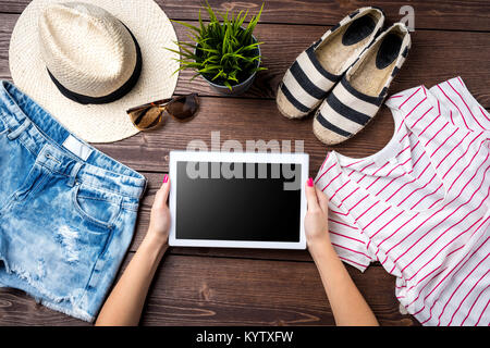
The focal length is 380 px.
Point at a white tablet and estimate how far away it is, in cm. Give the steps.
Position in the image: (237, 199)
Opposite edges: (170, 198), (305, 201)
Span in the image = sqrt((305 - 170)^2 + (201 - 198)^2) = 135 px
Real span ≈ 23.3 cm
Depth = focal length * real span / span in the image = 380 * 23.3 / 135 = 65.6 cm
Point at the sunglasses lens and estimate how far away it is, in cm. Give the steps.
Position in the image: (147, 117)
Opposite edges: (131, 120), (162, 115)
Span in the image = sqrt((162 - 131)^2 + (120 - 115)^2) = 31 px
Real span ≈ 5.8 cm
Depth = focal length * real span / span in the image = 380 * 5.8 / 31 = 71.1 cm
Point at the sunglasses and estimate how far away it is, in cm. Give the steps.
Position in the image: (162, 111)
Opposite edges: (131, 120), (198, 102)
Span in the image = sqrt((198 - 131)^2 + (120 - 102)^2) = 69 px
Real span ≈ 12.8 cm
Depth = focal length * real span / span in the image = 380 * 12.8 / 69 = 70.5 cm
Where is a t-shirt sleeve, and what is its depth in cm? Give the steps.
Position in the image: (344, 228)
Opposite edges: (319, 170), (363, 271)
Span in the image = sqrt((363 - 319)^2 + (271 - 170)^2) = 110 px
Real span ≈ 20.4 cm
Depth = focal length * real span / span in the image = 380 * 20.4 / 110 = 70.5 cm
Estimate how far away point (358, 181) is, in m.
0.705
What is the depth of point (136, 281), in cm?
67.6
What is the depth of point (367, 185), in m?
0.702
